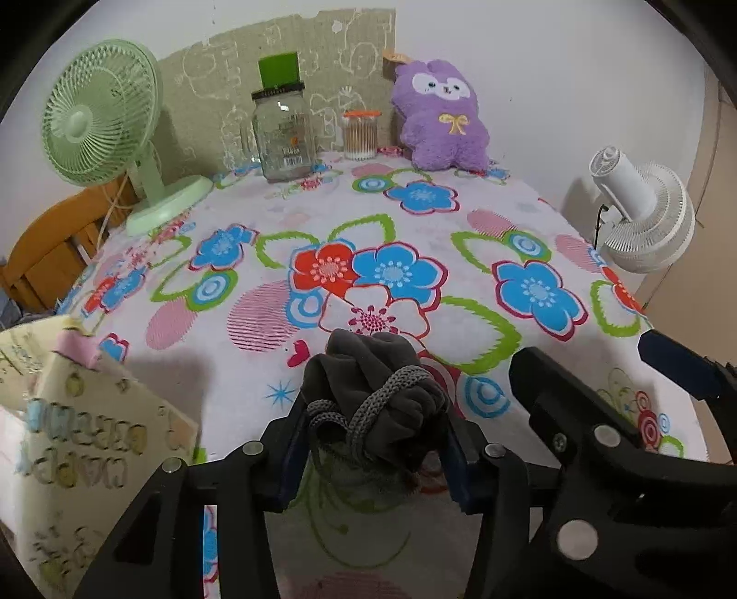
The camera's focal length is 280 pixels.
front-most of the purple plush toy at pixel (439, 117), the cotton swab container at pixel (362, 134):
The purple plush toy
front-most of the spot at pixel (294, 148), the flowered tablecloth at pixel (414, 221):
The flowered tablecloth at pixel (414, 221)
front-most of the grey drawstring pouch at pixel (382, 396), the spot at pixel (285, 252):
The grey drawstring pouch at pixel (382, 396)
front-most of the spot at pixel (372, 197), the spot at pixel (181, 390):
The spot at pixel (181, 390)
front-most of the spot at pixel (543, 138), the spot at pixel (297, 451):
The spot at pixel (297, 451)
